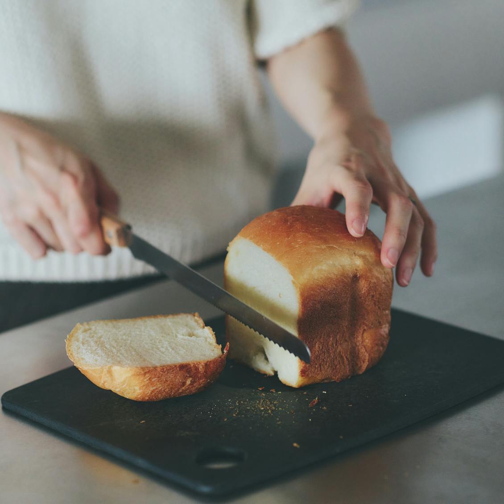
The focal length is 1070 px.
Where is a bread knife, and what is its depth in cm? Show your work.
Position in the image: (200, 284)
Endpoints: (100, 221), (309, 355)
Apparent span = √((309 − 100)² + (355 − 221)²) = 248 px
Physical span ≈ 21.5 cm
Depth = focal length × physical span ÷ apparent span = 1070 × 21.5 ÷ 248 = 92.8 cm
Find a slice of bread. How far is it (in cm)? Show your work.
Position in the image: (147, 356)
Endpoints: (67, 351), (224, 359)
Apparent span = √((224 − 67)² + (359 − 351)²) = 157 px
Physical span ≈ 12.7 cm
Depth = focal length × physical span ÷ apparent span = 1070 × 12.7 ÷ 157 = 86.6 cm
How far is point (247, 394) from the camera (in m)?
0.857
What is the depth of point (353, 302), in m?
0.902
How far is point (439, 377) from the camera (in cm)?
87.4
